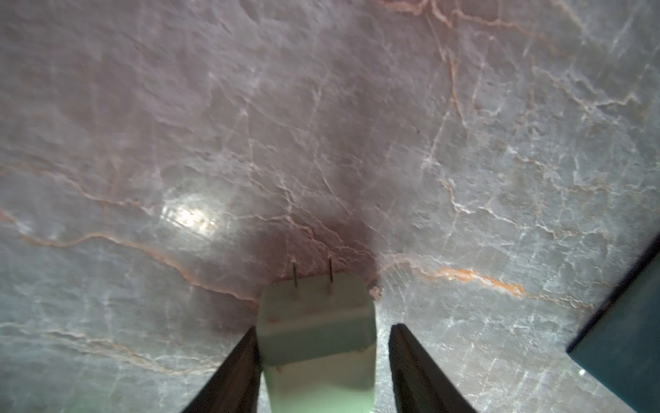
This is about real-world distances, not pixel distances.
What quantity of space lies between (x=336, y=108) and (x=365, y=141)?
0.052 feet

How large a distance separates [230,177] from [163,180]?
2.3 cm

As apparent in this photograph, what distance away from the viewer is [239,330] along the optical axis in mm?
100

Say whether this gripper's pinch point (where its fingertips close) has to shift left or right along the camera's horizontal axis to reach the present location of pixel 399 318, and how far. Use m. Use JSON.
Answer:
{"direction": "right", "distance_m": 0.035}

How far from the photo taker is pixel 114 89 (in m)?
0.075

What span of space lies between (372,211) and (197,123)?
0.238 feet

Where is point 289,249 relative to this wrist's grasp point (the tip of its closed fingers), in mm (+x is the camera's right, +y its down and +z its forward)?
(-16, -33, 0)

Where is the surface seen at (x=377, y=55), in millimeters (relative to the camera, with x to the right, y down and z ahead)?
(18, -51, 84)

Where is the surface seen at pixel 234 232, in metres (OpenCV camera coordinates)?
(-0.036, 0.010, 0.091)

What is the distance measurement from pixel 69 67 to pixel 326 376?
0.410 feet

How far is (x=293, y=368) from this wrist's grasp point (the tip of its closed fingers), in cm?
2.0

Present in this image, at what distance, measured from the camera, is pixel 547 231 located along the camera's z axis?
0.376 ft

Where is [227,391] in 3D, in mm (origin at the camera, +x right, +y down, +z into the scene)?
(-27, 48, 63)

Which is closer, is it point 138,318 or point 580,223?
point 138,318

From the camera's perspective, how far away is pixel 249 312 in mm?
99

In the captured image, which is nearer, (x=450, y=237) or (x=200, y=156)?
(x=200, y=156)

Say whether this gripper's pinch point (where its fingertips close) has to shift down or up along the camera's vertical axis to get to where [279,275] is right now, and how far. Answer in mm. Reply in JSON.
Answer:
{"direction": "up", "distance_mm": 23}

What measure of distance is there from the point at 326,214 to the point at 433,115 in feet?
0.186

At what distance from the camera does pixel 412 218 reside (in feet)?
0.333

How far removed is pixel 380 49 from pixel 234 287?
0.103 m

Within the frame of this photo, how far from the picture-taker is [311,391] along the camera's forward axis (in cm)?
8.1

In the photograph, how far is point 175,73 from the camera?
0.250ft

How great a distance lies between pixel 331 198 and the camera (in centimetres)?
9.4

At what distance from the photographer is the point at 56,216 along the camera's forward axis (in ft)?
0.262

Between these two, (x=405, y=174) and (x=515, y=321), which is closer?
(x=405, y=174)
